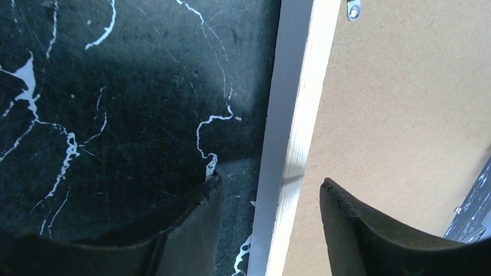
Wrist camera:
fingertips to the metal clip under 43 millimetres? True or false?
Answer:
False
